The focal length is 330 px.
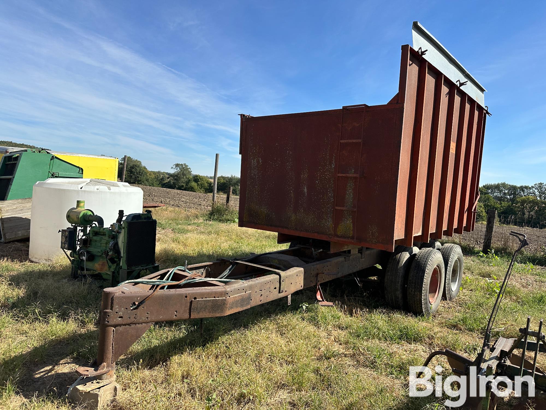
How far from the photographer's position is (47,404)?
2.34 meters

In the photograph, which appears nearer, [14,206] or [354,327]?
[354,327]

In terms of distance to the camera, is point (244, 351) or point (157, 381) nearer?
point (157, 381)

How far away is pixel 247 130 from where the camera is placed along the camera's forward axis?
4.60 meters

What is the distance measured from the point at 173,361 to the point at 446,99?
178 inches

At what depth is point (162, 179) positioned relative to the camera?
54562 mm

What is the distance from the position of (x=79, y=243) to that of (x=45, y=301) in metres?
1.01

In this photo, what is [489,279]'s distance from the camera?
6477 mm

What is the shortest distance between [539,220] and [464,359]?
25.8 metres

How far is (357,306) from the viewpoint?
462 cm

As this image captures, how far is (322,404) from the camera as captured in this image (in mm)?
2514

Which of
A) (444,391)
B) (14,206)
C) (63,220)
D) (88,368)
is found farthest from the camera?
(14,206)

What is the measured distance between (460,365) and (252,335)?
6.37 feet

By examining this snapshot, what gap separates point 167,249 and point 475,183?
6.23 metres

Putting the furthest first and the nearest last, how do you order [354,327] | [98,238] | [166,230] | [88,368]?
1. [166,230]
2. [98,238]
3. [354,327]
4. [88,368]

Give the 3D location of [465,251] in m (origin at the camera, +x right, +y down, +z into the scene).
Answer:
(5.95, 1.42, 10.11)

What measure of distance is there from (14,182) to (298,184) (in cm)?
743

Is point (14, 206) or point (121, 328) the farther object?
point (14, 206)

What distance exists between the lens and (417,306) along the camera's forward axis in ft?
14.4

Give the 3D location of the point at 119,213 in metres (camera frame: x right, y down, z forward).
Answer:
(-2.10, 0.12, 4.48)

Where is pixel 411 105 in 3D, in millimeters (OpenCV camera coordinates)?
(1535, -1095, 3623)

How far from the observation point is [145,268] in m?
4.31

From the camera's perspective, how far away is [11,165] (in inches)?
324
